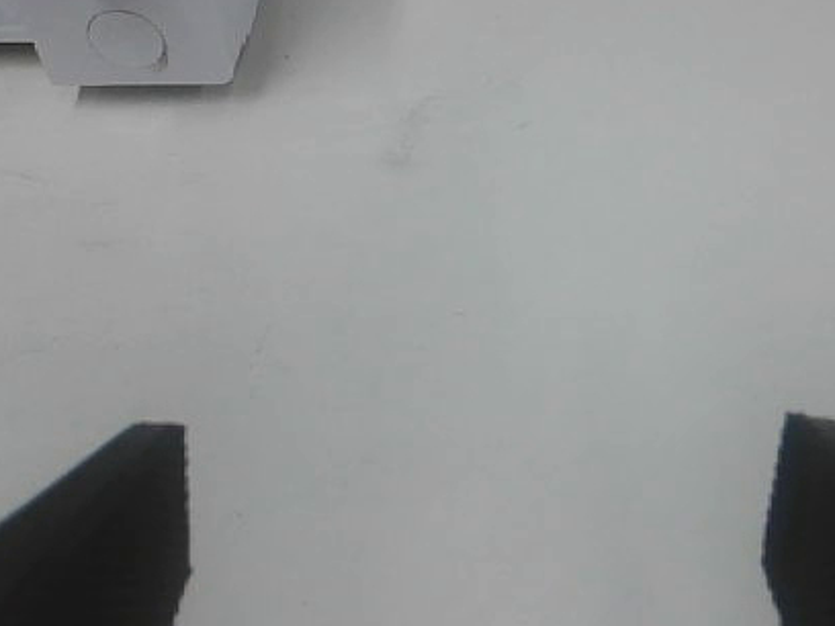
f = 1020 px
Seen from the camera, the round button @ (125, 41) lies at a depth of 50.1cm.
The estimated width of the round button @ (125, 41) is 3.7cm.
